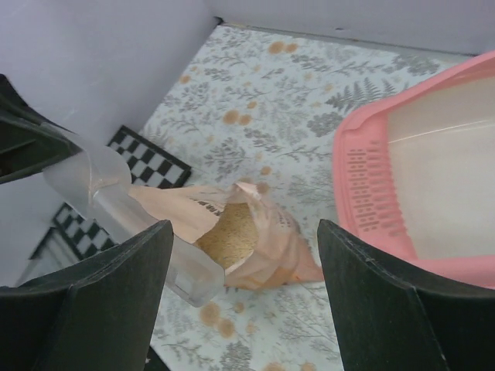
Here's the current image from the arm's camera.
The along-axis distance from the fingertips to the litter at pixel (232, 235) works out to 6.1 inches.
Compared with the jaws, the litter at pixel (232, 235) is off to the left.
